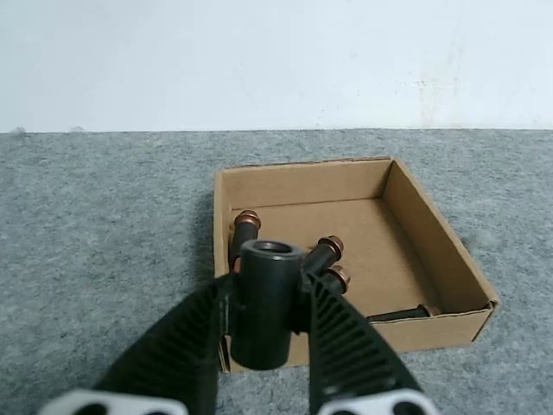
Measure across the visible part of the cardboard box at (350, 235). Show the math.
Physical span ~ 20.2 cm
Endpoints: (216, 179), (497, 297)
Apparent span = sqrt((497 - 216)**2 + (297 - 179)**2) = 305 px
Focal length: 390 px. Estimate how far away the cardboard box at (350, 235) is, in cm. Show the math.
Depth = focal length * physical span / apparent span = 390 * 20.2 / 305 = 25.8 cm
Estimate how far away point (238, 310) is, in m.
0.120
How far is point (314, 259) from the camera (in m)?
0.264
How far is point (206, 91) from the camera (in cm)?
42.3
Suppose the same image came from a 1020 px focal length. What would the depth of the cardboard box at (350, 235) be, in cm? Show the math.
Depth = focal length * physical span / apparent span = 1020 * 20.2 / 305 = 67.6 cm
